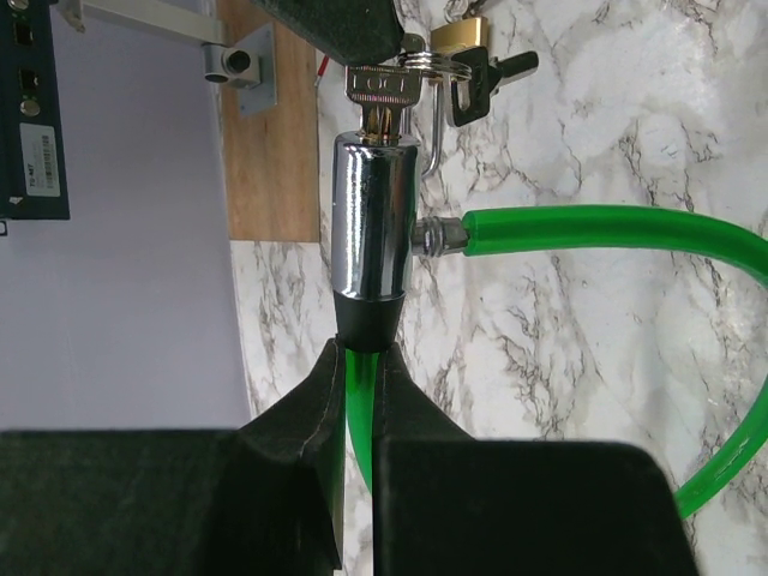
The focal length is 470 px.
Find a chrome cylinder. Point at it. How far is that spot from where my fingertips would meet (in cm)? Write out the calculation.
Where the fingertips would meet: pixel (367, 353), depth ~ 14.9 cm
Chrome cylinder: pixel (377, 177), depth ~ 10.8 cm
Forward = object depth - fingertip depth = 10.8 - 14.9 = -4.1 cm
Right of the fingertips ~ 0.4 cm
Down from the fingertips ~ -4.6 cm
Straight-line distance = sqrt(forward**2 + right**2 + down**2) = sqrt((-4.1)**2 + 0.4**2 + (-4.6)**2) = 6.2 cm
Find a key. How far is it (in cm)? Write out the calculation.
Position in the image: (385, 90)
Opposite edges: (383, 66), (383, 139)
Span in the image = 139 - 66 = 73 px
Physical span ~ 1.6 cm
Distance = focal length * physical span / span in the image = 470 * 1.6 / 73 = 10.3 cm
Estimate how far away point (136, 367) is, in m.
0.66
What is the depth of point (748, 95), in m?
0.27
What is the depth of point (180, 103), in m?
0.70
